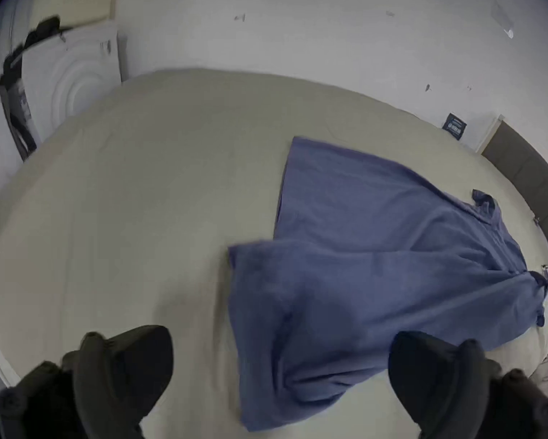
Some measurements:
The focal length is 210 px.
In camera coordinates, the spot at pixel [349, 226] has a depth of 23cm.
The photo places the spot at pixel [306, 105] at a depth of 49cm.
A straight line from the spot at pixel [349, 226] to the spot at pixel [356, 191] would be 7cm long.
A string stretched from the spot at pixel [215, 242] to the spot at pixel [147, 177] would measure 15cm.
The spot at pixel [319, 67] sits 78cm from the camera.
The camera is separated from the spot at pixel [147, 177] by 25cm.
Along the camera's viewing axis, the spot at pixel [215, 242] is 20cm out.
A straight line from the spot at pixel [306, 105] to the spot at pixel [446, 121] would be 102cm long.
